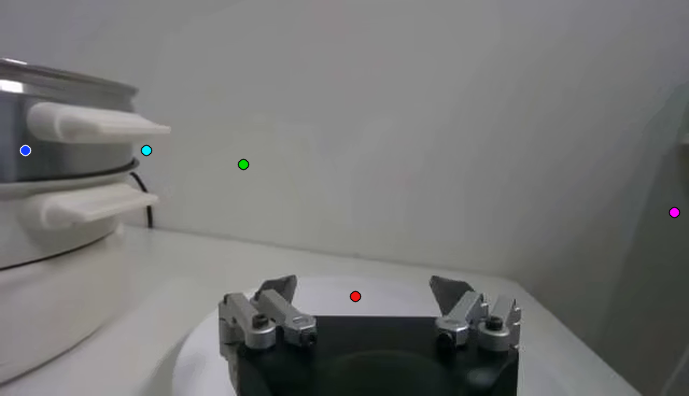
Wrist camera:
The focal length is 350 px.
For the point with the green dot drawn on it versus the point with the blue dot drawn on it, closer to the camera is the point with the blue dot drawn on it.
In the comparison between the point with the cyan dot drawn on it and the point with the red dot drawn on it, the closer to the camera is the point with the red dot drawn on it.
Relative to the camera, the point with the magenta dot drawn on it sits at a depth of 564 millimetres.
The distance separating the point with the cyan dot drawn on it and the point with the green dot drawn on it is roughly 165 millimetres.
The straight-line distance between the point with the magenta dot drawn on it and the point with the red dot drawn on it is 544 millimetres.
